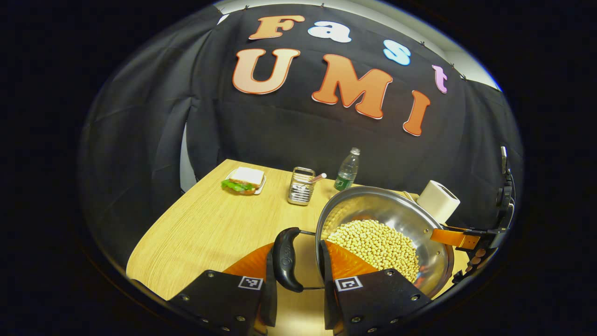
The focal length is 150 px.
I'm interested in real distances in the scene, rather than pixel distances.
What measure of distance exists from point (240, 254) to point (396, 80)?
0.991 meters

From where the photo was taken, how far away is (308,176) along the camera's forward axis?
498 mm

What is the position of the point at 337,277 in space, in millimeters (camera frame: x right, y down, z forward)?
(25, 78, 69)

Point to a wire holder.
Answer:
[301, 187]

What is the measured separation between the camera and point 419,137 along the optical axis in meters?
0.637

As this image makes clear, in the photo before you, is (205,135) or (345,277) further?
(205,135)

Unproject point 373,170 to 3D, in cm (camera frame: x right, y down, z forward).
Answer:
(41.9, 0.2, 76.3)

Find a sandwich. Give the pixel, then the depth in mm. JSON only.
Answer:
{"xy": [245, 179], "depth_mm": 454}

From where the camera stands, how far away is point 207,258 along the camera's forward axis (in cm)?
21.2

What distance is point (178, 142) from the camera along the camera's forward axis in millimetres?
577

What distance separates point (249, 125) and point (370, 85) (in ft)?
2.118

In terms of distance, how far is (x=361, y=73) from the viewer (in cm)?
52.8

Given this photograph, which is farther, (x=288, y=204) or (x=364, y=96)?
(x=364, y=96)

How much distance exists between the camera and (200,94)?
56.2 centimetres

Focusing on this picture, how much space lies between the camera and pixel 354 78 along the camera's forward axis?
1.786 feet

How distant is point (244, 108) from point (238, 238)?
25.73 inches

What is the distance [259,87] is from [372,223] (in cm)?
74.4

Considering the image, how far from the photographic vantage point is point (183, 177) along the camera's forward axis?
0.687 meters

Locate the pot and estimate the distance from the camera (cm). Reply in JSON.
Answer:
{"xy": [387, 233], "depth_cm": 22.0}

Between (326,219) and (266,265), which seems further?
(326,219)
